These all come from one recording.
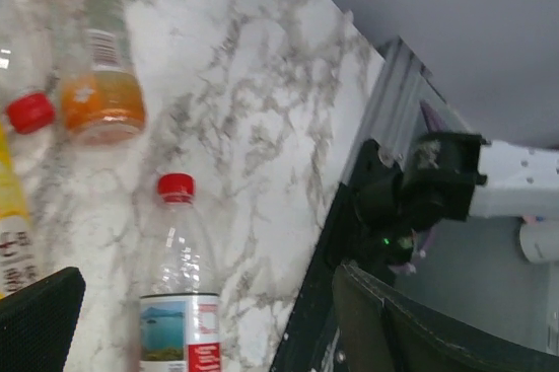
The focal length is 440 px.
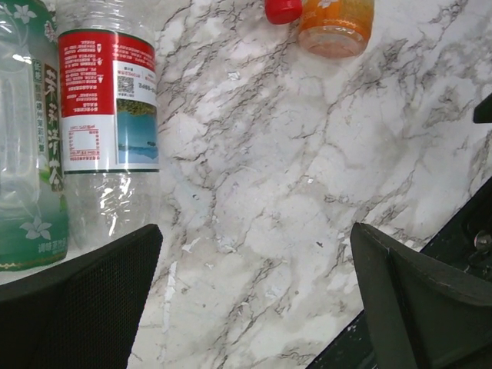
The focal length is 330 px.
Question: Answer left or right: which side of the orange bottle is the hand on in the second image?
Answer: Left.

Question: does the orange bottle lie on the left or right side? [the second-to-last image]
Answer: Left.

